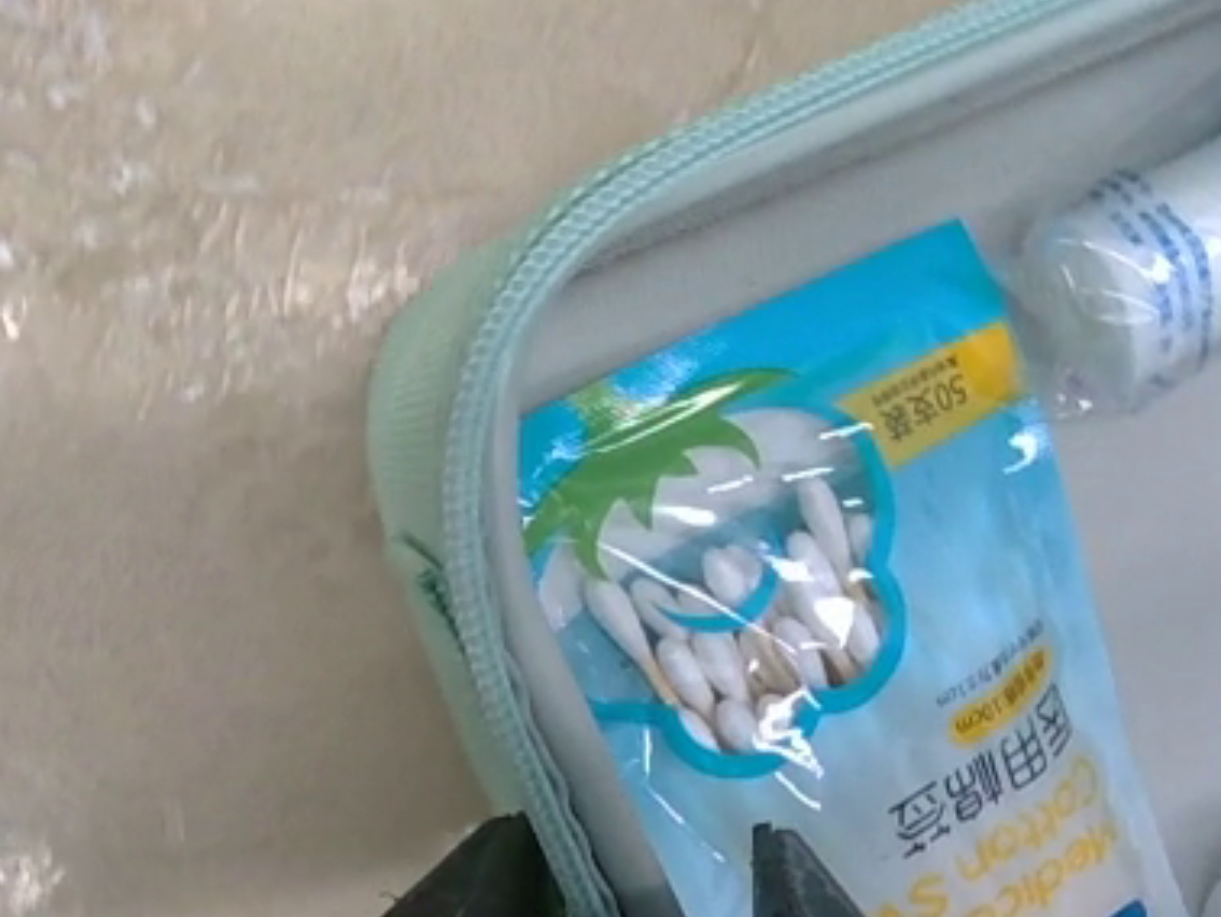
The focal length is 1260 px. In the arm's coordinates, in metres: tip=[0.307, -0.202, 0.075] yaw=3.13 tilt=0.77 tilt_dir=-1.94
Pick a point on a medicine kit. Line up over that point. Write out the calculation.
Medicine kit: at (1083, 463)
Spot straight below the gripper: (642, 844)
Error right in the picture ≈ 0.096 m
Error up in the picture ≈ 0.045 m
Picture right, in the arm's axes = (cos(yaw), sin(yaw)) = (cos(3.13), sin(3.13)) = (-1.000, 0.012)
Picture up, in the arm's axes = (-sin(yaw), cos(yaw)) = (-0.012, -1.000)
Move = error right × picture right + error up × picture up = 0.096 × (-1.000, 0.012) + 0.045 × (-0.012, -1.000) = (-0.097, -0.044) m
New position = tip + move = (0.307, -0.202) + (-0.097, -0.044) = (0.210, -0.246) m
Distance to move = √((-0.097)² + (-0.044)²) = 0.107 m
Lined up to begin with (within 0.02 m)? 0.107 ≥ 0.02, so no
